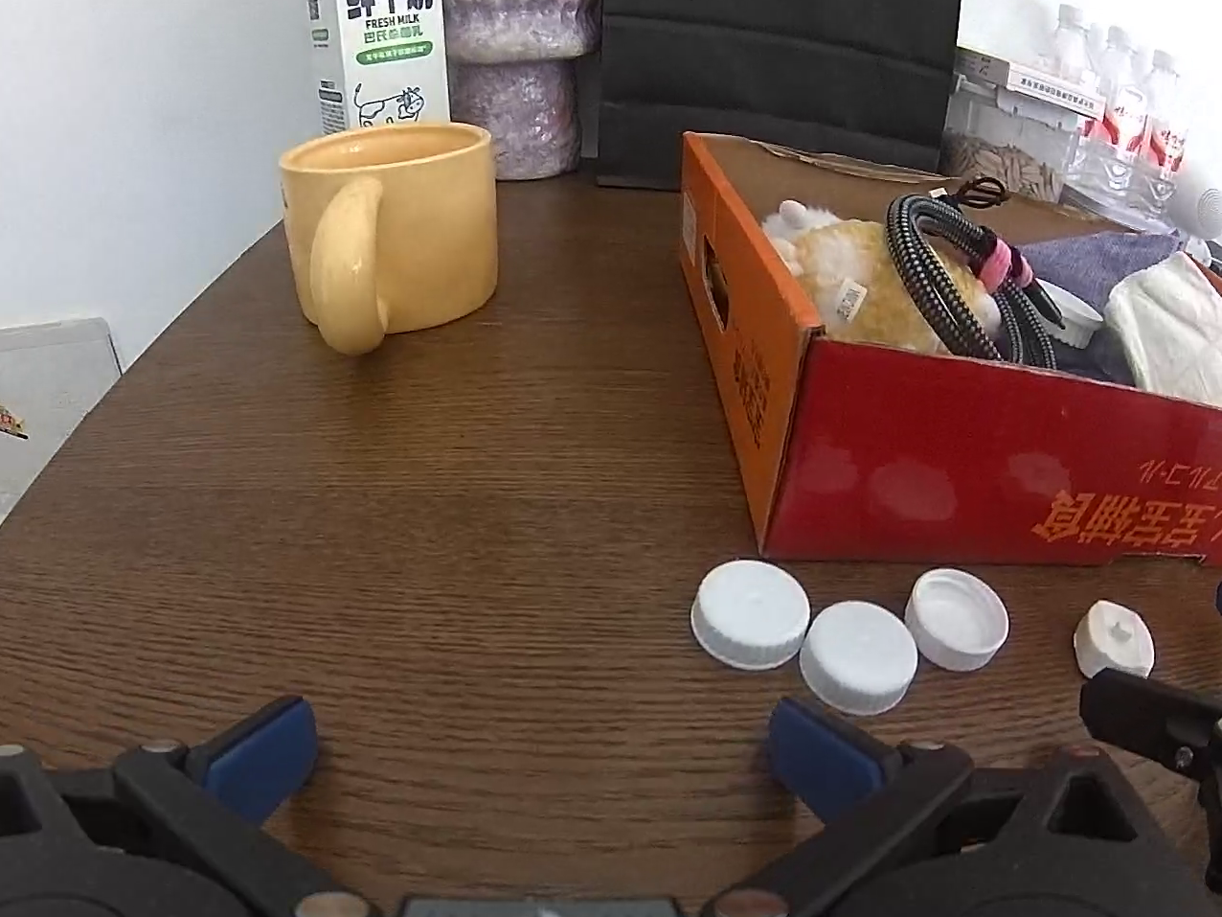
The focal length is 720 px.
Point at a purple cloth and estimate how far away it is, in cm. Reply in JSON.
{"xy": [1082, 263], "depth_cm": 25.1}
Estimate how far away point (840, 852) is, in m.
0.067
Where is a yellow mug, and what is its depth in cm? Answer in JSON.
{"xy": [391, 212], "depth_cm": 25.4}
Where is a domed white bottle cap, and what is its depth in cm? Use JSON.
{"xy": [752, 606], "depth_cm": 17.0}
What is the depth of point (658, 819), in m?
0.140
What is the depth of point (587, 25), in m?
0.408
